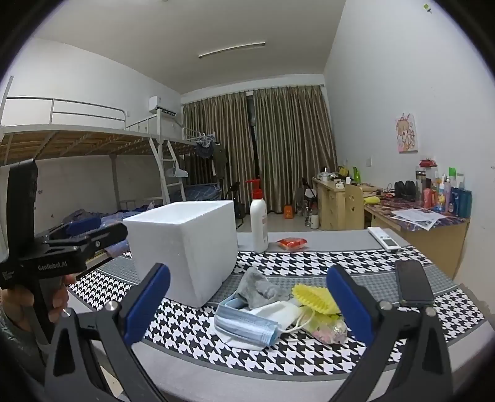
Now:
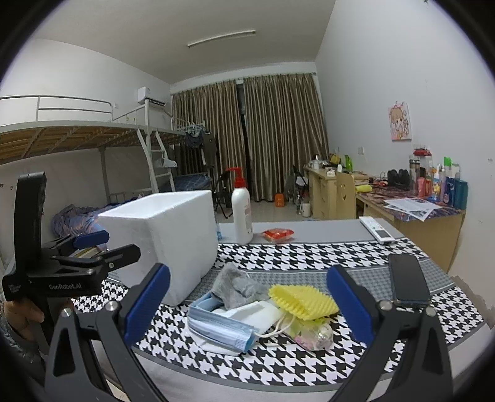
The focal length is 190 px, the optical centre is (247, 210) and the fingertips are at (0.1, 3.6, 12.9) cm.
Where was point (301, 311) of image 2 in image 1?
[320, 306]
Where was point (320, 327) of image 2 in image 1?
[336, 322]
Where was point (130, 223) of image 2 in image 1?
[160, 228]
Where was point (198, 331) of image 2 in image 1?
[225, 328]
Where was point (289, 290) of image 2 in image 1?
[310, 288]
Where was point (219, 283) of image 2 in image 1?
[244, 285]
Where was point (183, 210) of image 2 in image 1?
[210, 218]
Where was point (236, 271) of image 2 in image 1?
[258, 274]
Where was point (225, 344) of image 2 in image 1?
[251, 339]
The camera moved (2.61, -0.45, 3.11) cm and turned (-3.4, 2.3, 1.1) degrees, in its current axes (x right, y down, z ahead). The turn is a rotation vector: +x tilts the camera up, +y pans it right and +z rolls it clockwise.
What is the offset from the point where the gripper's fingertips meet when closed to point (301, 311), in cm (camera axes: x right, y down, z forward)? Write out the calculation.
Same point in image 1: (320, 306)
Lens distortion: too large to triangulate
Depth: about 17.5 cm
Right of the camera: about 5.6 cm
Down from the camera: about 10.7 cm
From the fingertips = (right, down, depth) - fingertips = (5.6, 10.7, 17.5) - (0.1, 3.6, 12.9) = (5.5, 7.1, 4.6) cm
Would closing now pinch that exact spot? no
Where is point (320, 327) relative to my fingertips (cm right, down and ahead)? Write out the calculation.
Same point in image 1: (336, 322)
Lens distortion: too large to triangulate
Depth: about 18.3 cm
Right of the camera: about 8.7 cm
Down from the camera: about 13.9 cm
From the fingertips = (right, down, depth) - fingertips = (8.7, 13.9, 18.3) - (0.1, 3.6, 12.9) = (8.6, 10.3, 5.4) cm
Would closing now pinch that exact spot? no
